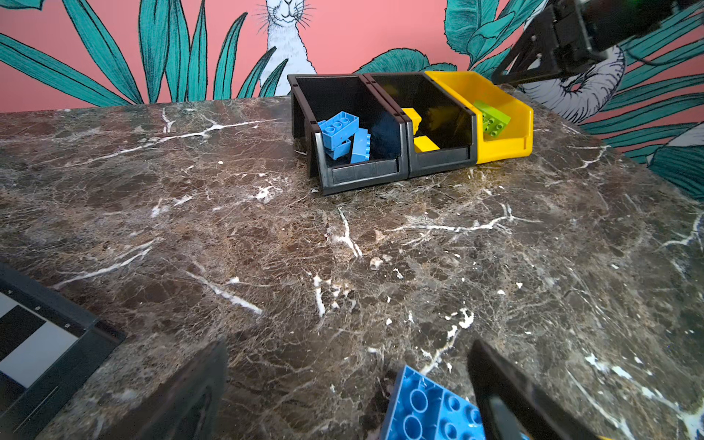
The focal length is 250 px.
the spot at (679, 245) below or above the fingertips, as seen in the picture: above
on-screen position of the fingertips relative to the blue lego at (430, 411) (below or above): above
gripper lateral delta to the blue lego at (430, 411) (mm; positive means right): +62
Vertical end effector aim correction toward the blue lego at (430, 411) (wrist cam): down
